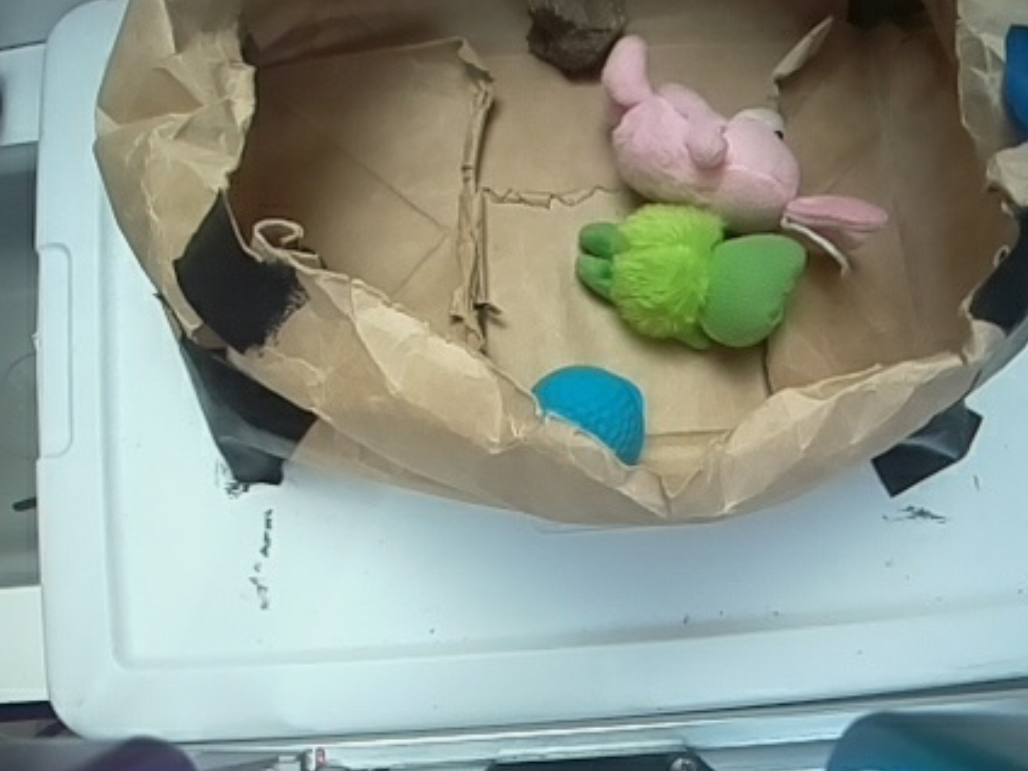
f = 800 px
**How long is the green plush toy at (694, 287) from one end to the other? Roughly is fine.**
73 mm

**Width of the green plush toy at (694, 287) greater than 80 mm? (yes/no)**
no

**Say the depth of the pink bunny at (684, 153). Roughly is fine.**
253 mm

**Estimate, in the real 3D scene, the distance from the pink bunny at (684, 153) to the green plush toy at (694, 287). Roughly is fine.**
43 mm

